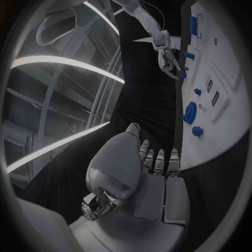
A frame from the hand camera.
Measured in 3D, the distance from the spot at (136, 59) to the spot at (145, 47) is 0.31 m.
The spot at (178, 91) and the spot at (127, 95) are 1.30 m apart.
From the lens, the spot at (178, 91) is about 0.36 m away.
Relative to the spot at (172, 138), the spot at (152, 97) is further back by 0.37 m.
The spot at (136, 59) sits 1.22 m from the camera.
